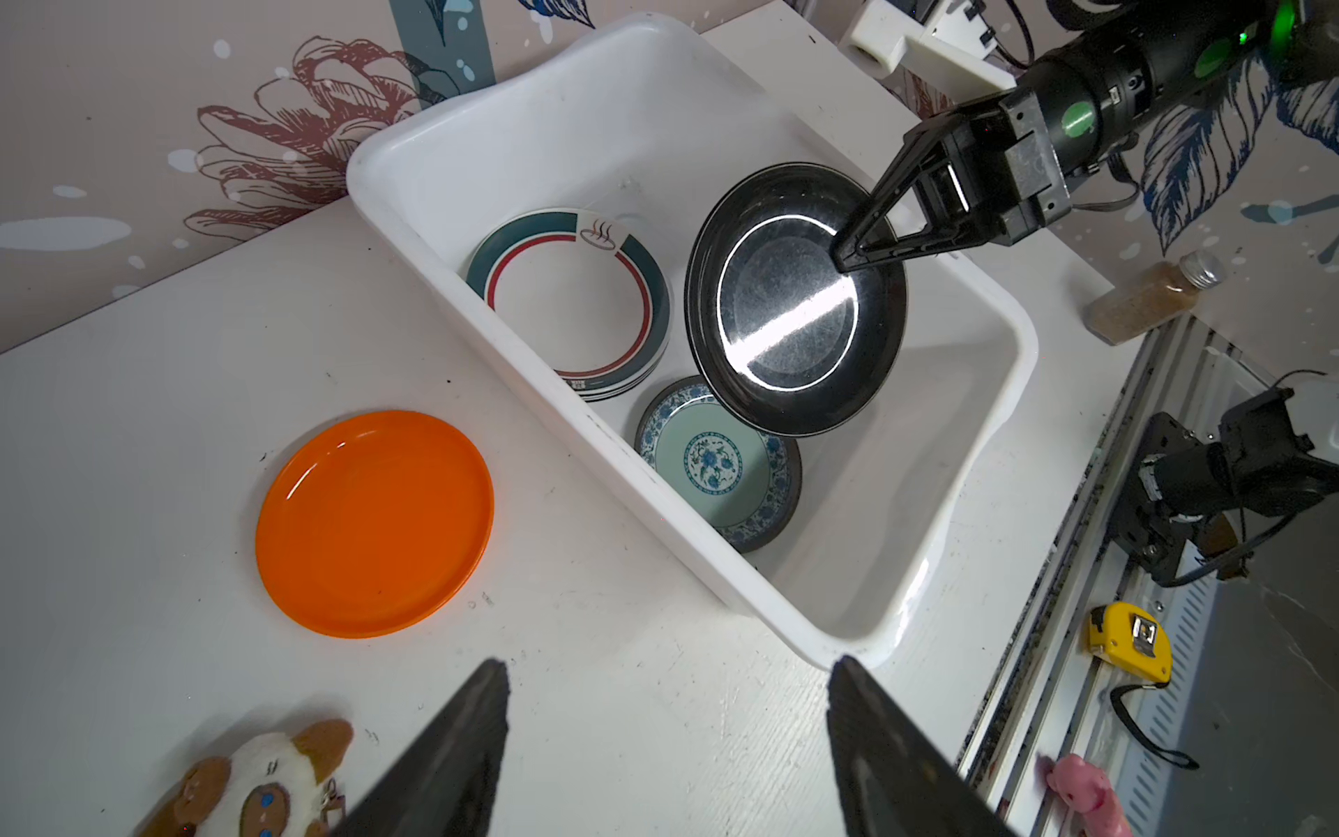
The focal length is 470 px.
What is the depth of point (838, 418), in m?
0.300
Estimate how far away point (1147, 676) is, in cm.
41.7
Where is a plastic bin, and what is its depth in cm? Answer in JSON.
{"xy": [579, 109], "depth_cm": 40.6}
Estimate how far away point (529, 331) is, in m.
0.407
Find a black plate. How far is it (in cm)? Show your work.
Position in the image: (793, 300)
Opposite edges: (734, 187), (852, 416)
Span in pixels = √((852 - 734)² + (416 - 187)²) = 258 px
Physical span ≈ 15.1 cm
Depth = focal length × physical span / span in pixels = 470 × 15.1 / 258 = 27.5 cm
